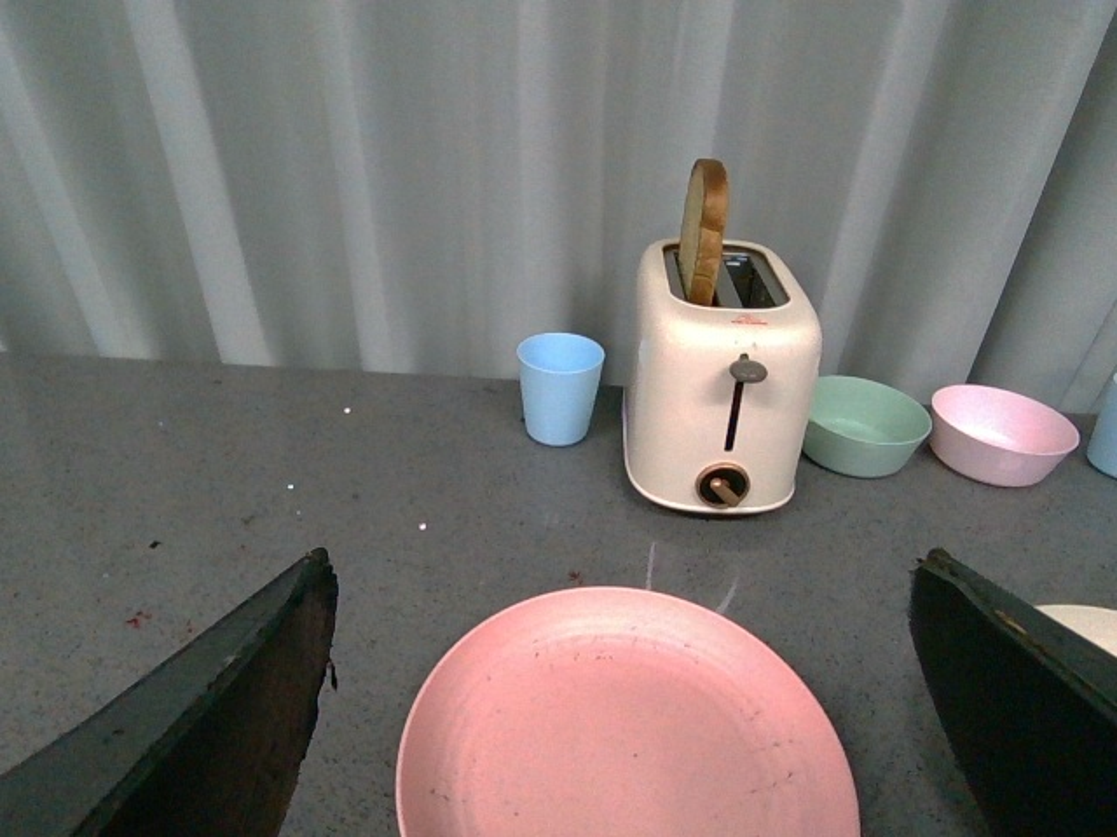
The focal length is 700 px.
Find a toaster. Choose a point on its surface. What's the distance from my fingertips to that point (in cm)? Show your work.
Where the fingertips would meet: pixel (619, 575), depth ≈ 10.2 cm
Toaster: pixel (719, 391), depth ≈ 48.5 cm
Forward = object depth - fingertip depth = 48.5 - 10.2 = 38.3 cm
Right of the fingertips ≈ 10.4 cm
Down from the fingertips ≈ -4.7 cm
Total distance = √(forward² + right² + down²) = √(38.3² + 10.4² + (-4.7)²) = 40.0 cm
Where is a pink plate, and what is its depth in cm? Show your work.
Pixel: (596, 710)
Edge pixels: (411, 712), (822, 712)
Size in the image = 822 - 411 = 411 px
Real size ≈ 22.2 cm
Distance from the camera = focal length × real size / size in the image = 700 × 22.2 / 411 = 37.8 cm
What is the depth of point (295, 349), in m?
0.768
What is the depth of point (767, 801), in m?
0.356
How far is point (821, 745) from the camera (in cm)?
36.5
